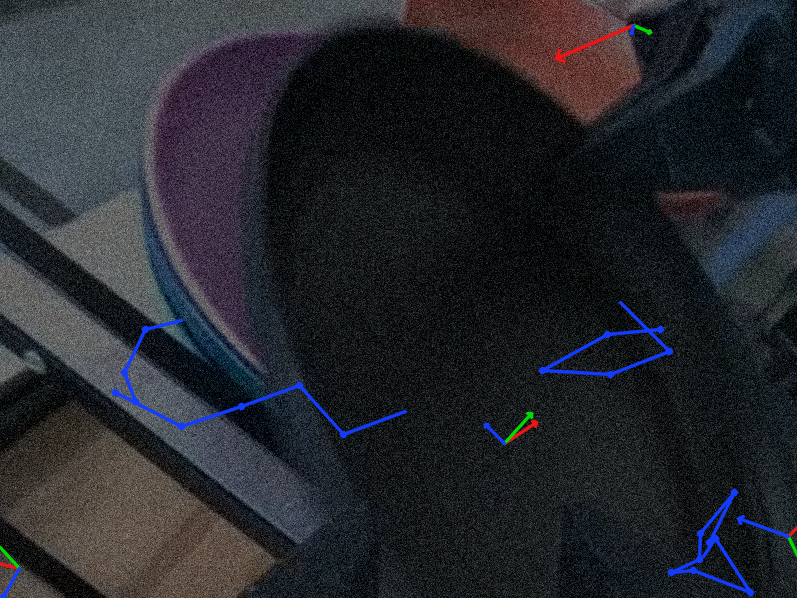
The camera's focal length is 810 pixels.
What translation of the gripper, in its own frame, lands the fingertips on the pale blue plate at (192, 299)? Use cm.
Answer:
6.8 left / 0.8 up / 11.5 forward
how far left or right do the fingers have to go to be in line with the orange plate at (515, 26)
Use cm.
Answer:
5.1 right
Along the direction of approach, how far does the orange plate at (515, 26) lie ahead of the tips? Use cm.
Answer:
41.7
